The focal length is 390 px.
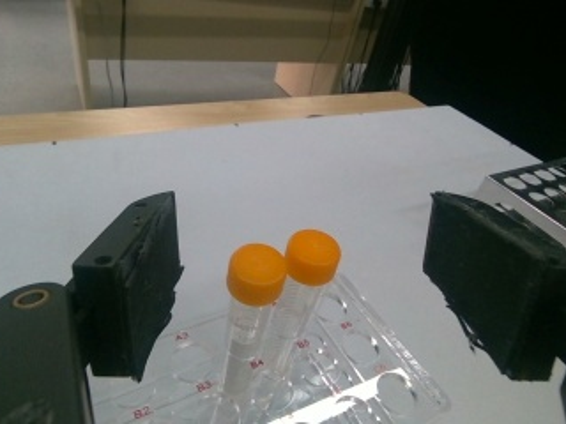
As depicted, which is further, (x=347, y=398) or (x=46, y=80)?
(x=46, y=80)

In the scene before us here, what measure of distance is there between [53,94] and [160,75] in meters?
0.59

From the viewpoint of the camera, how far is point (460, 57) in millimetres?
1321

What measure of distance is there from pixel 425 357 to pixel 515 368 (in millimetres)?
208

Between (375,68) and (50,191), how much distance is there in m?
1.47

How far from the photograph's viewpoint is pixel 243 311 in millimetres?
139

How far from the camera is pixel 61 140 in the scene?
15.83 inches

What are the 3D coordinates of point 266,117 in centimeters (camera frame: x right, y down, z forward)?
(-2.4, -13.3, 53.9)

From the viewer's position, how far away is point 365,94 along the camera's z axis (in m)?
0.68

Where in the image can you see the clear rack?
[313,389]

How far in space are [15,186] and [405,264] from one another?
1.107ft

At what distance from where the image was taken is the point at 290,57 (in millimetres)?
1718

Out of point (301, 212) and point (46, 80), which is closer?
point (301, 212)

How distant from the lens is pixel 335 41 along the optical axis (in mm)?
1752

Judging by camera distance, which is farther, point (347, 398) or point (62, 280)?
point (62, 280)

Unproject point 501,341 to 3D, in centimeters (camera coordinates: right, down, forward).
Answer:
(4.4, 2.6, 8.0)

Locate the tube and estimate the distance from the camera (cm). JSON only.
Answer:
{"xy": [252, 325], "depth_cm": 14.7}

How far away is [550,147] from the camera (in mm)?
1094

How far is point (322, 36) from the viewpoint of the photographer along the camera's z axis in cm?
171.3
